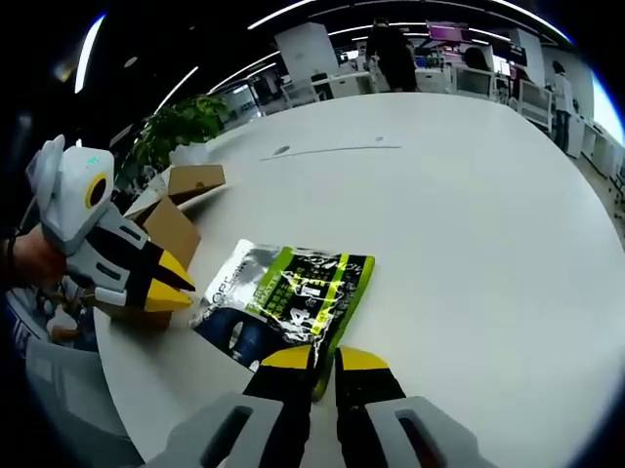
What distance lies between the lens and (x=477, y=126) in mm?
291

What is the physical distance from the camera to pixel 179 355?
158 millimetres

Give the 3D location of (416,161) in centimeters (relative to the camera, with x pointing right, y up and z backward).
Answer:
(13.1, 12.5, -24.6)

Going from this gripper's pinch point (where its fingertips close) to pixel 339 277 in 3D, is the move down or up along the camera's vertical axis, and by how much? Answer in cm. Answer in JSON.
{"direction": "up", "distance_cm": 3.4}

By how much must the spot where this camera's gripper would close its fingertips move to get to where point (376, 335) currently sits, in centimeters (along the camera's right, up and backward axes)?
(2.6, -0.3, -0.2)

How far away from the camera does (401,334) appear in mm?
124

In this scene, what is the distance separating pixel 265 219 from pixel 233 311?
0.13 metres

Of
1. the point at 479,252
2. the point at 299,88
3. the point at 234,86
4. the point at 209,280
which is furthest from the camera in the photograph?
the point at 234,86

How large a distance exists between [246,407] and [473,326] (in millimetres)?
142

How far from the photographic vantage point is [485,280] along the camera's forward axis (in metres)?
0.12

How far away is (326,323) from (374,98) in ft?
2.54

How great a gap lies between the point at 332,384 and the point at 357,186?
0.21 metres

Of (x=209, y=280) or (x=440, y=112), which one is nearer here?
(x=209, y=280)

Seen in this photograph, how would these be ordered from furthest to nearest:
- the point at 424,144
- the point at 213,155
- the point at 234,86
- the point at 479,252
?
the point at 234,86 > the point at 213,155 > the point at 424,144 > the point at 479,252

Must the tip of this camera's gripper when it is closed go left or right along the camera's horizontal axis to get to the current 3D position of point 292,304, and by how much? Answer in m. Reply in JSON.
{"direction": "left", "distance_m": 0.035}

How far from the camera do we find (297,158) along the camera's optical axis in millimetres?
355

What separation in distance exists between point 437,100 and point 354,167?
52.1 centimetres

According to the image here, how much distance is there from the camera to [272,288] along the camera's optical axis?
0.18 metres

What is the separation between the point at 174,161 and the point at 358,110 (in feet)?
2.14

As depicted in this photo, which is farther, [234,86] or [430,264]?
[234,86]

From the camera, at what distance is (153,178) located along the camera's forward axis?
0.60m

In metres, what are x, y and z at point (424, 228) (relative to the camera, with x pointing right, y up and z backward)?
(0.094, 0.021, -0.173)

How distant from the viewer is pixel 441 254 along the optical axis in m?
0.15

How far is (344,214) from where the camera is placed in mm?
216

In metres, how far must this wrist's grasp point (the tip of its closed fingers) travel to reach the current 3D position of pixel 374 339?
0.03

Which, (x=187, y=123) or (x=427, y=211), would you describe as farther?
(x=187, y=123)

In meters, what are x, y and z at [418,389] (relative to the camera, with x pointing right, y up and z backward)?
(0.060, -0.086, -0.097)
